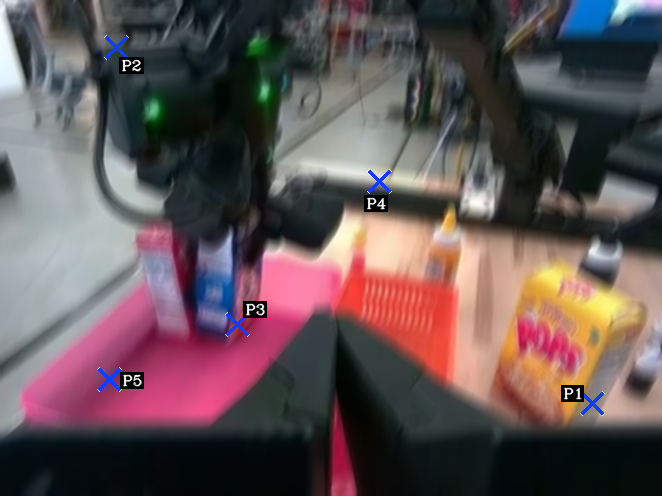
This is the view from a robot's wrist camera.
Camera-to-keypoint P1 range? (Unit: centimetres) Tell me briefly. Approximately 36.0 centimetres.
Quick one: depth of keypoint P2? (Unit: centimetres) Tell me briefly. Roughly 26.9 centimetres from the viewpoint.
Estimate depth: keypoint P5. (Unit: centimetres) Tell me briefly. Somewhere near 39.2 centimetres.
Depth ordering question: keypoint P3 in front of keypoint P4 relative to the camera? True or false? True
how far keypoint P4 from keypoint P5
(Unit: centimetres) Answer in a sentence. I get 59.0 centimetres.
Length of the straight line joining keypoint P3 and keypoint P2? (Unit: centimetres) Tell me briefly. About 27.6 centimetres, straight-line.
